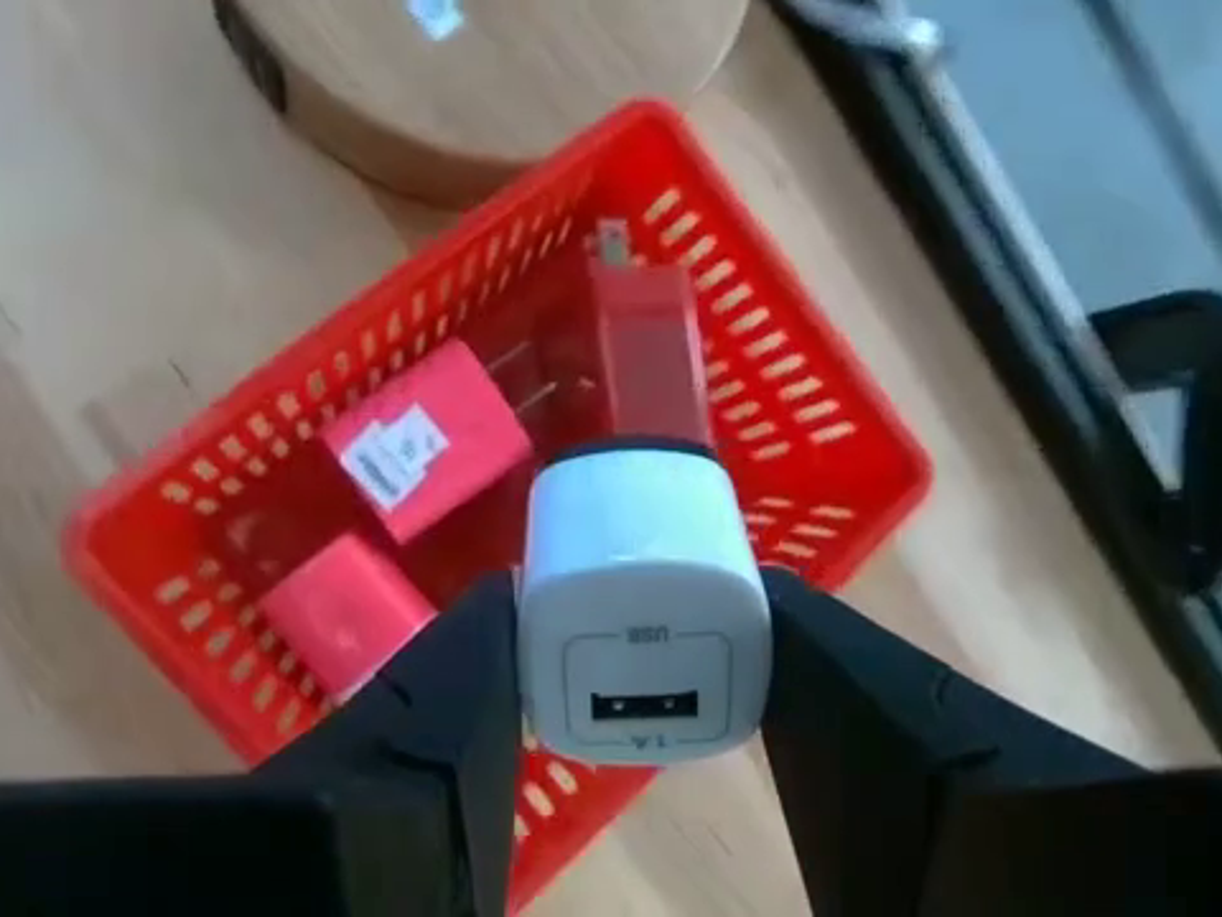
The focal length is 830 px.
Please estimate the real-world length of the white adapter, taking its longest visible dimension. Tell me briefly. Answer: Around 0.040 meters long.
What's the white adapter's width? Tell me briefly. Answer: Close to 0.027 meters.
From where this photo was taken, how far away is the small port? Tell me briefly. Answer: Its depth is about 0.095 meters.
